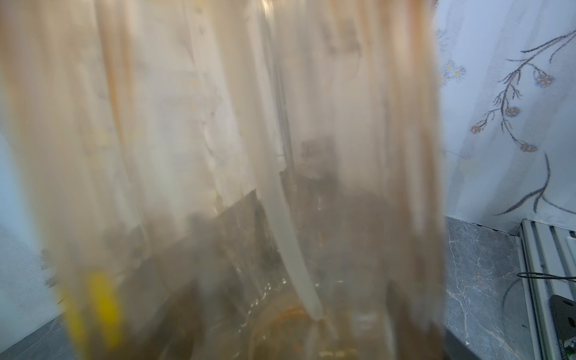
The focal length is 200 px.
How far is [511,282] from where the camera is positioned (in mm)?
380

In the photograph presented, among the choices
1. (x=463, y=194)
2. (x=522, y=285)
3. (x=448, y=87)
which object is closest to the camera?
(x=522, y=285)

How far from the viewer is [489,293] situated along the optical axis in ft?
1.19

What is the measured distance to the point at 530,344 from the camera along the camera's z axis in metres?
0.30

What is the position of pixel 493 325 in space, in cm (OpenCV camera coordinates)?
(32.2, 22.2, 32.3)

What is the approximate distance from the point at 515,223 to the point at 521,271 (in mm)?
173

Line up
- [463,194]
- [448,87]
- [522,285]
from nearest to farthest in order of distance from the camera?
[522,285]
[448,87]
[463,194]

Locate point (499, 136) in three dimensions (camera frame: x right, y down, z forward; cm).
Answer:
(47.6, -8.8, 46.2)

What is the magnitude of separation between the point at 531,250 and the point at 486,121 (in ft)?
0.90

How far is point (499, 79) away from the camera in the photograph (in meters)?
0.43

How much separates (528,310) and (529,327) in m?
0.04

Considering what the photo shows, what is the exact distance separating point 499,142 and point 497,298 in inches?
12.57

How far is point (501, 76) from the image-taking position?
1.394 ft

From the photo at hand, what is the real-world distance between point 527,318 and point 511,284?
6.4cm

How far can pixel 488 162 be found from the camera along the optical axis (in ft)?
1.60

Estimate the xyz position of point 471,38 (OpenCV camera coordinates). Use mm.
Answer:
(382, -280, 430)

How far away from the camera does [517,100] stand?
1.398 ft

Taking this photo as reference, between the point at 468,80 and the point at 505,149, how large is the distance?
174 mm

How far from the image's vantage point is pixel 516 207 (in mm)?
495

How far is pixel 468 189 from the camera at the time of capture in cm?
53.3

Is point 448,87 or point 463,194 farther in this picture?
point 463,194

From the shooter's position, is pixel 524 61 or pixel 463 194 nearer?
pixel 524 61
